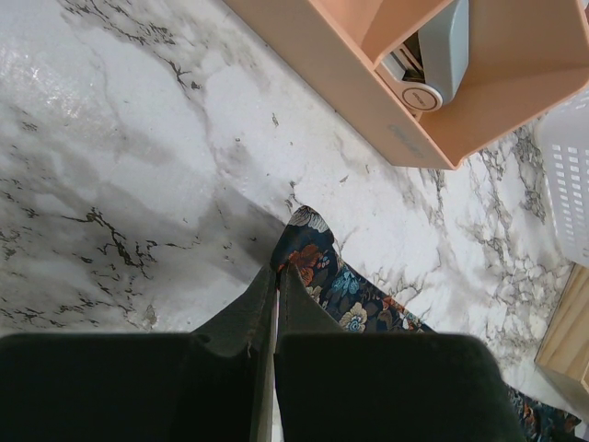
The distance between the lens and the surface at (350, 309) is 0.21 m.
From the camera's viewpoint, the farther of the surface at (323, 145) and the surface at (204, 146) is the surface at (323, 145).
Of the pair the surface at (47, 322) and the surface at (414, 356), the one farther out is the surface at (47, 322).
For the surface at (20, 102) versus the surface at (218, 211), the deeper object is the surface at (218, 211).
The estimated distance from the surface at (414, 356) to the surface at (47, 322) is 0.15 m.
